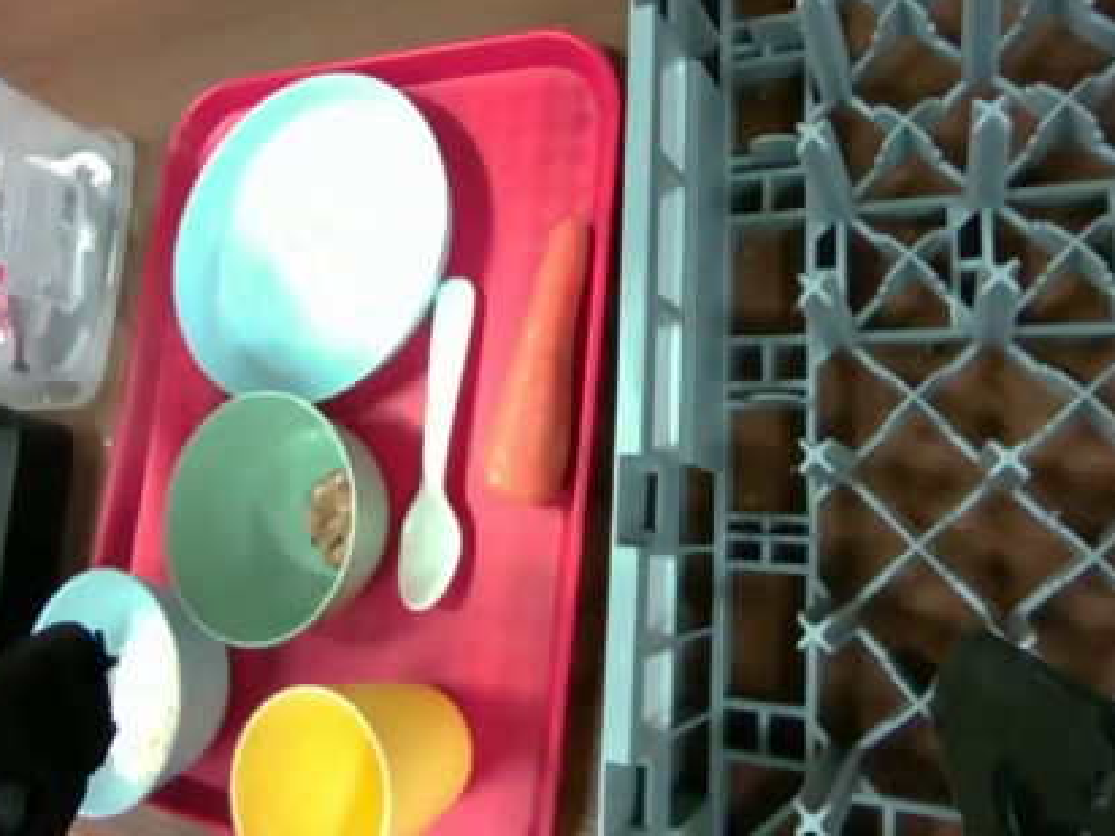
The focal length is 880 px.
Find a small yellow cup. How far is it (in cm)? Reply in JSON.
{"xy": [361, 783], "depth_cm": 37.4}
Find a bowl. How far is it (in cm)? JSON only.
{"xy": [261, 583], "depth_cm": 44.4}
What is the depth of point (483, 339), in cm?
42.9
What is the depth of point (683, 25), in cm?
34.0
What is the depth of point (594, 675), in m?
0.37
